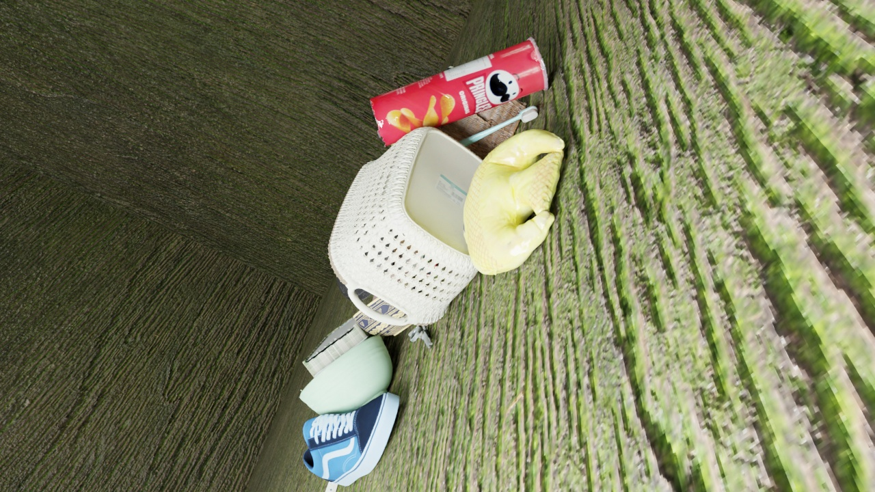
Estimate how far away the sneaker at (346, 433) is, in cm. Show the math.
Opposite edges: (302, 427), (393, 427)
True size across the line of sight ≈ 12.4 cm
Apparent size = 393 - 302 = 91 px
Focal length ≈ 630 px
Distance = focal length * true size / apparent size = 630 * 12.4 / 91 = 85.8 cm
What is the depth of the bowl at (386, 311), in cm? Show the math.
Opposite edges: (359, 308), (399, 333)
True size across the line of sight ≈ 7.4 cm
Apparent size = sqrt((399 - 359)^2 + (333 - 308)^2) = 47 px
Distance = focal length * true size / apparent size = 630 * 7.4 / 47 = 99.2 cm
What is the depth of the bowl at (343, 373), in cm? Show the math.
Opposite edges: (301, 400), (386, 347)
True size across the line of sight ≈ 15.0 cm
Apparent size = sqrt((386 - 301)^2 + (400 - 347)^2) = 100 px
Distance = focal length * true size / apparent size = 630 * 15.0 / 100 = 94.5 cm
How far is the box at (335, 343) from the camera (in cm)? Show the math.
Opposite edges: (305, 368), (360, 327)
True size across the line of sight ≈ 11.8 cm
Apparent size = sqrt((360 - 305)^2 + (368 - 327)^2) = 69 px
Distance = focal length * true size / apparent size = 630 * 11.8 / 69 = 107.7 cm
